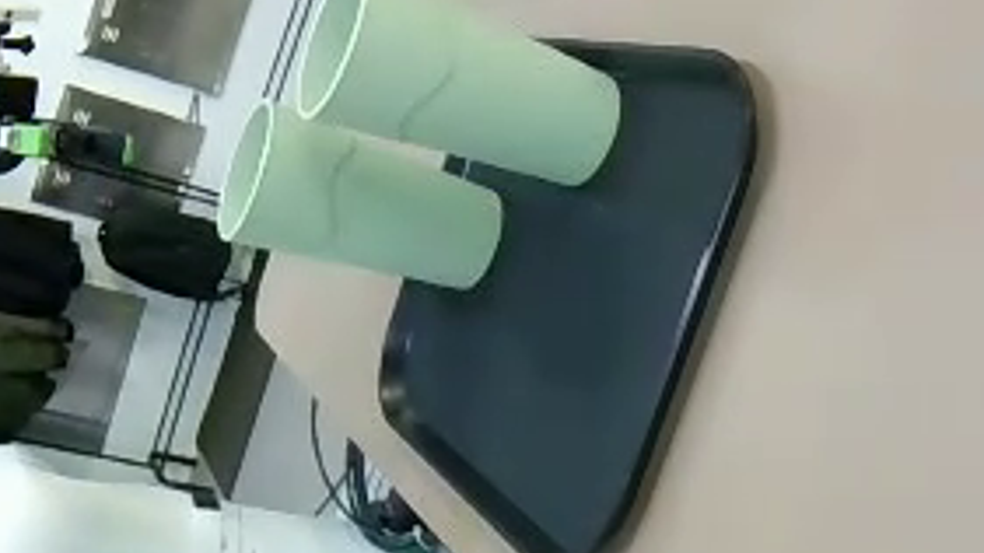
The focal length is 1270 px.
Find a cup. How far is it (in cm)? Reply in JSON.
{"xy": [400, 64], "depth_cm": 59.9}
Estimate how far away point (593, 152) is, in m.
0.67
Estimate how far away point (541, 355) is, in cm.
68.4
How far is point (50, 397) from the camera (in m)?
4.22
